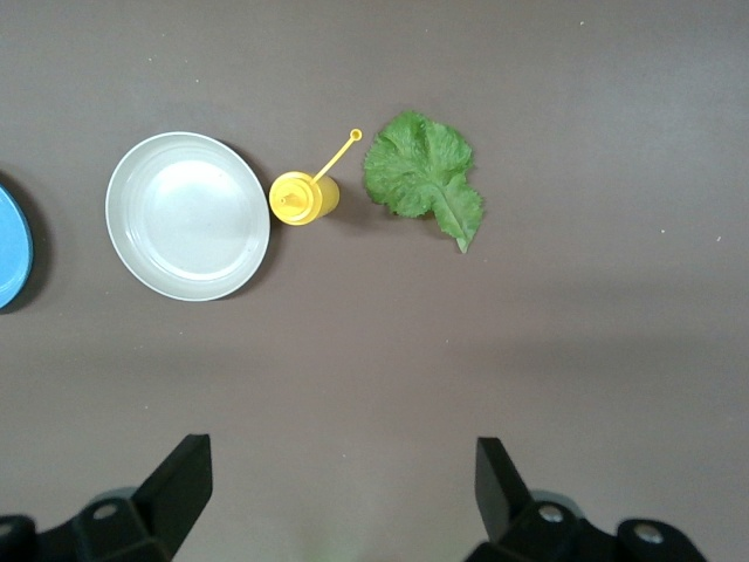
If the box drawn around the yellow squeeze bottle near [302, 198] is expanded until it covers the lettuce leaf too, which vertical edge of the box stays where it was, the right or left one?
left

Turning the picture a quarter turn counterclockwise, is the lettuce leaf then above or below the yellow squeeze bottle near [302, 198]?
above

